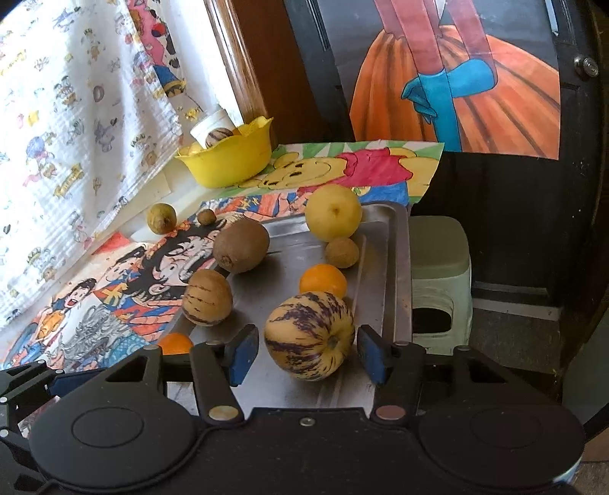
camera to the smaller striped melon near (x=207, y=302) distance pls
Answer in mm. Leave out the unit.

208

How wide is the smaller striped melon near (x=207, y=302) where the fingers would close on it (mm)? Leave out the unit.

41

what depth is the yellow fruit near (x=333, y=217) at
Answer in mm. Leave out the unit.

241

